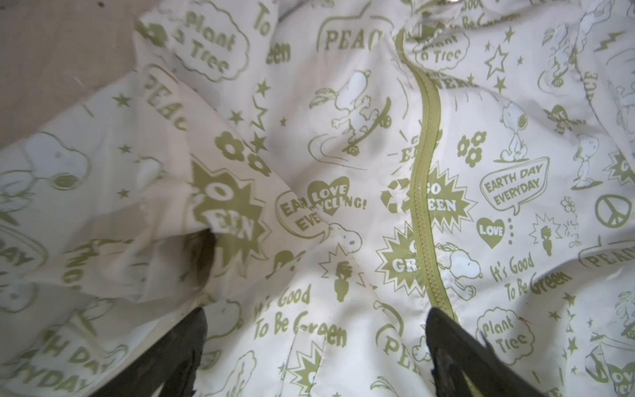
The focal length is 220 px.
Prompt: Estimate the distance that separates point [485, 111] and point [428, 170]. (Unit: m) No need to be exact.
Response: 0.06

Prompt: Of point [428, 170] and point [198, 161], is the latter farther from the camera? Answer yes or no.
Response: No.

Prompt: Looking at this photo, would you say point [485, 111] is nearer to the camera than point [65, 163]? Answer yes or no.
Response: No.

